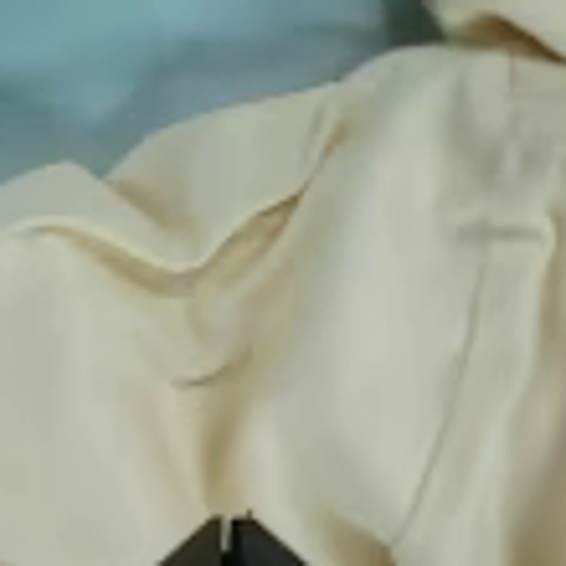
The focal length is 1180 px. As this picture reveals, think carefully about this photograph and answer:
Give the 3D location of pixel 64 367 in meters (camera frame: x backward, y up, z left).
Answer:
(-0.225, -0.016, 0.042)

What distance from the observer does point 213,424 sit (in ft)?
0.768

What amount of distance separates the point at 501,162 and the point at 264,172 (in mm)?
48

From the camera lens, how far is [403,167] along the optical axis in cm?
23.3

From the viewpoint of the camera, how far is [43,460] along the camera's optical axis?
22.8cm

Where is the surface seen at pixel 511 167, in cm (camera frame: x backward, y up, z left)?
(-23.9, 2.3, -4.5)

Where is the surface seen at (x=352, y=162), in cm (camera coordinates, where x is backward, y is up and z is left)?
(-23.2, 2.4, -1.3)

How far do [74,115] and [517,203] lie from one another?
0.295ft

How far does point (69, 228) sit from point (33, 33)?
39mm

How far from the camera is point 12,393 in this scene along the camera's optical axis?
0.225 m

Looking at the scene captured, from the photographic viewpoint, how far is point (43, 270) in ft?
0.723

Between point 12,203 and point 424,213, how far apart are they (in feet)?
0.264

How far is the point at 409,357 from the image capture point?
0.238 metres

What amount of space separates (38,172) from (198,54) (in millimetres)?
39

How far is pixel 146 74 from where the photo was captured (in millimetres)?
233

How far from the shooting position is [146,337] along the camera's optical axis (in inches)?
9.05

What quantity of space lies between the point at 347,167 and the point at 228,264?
0.030 metres

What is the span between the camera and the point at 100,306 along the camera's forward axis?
225mm
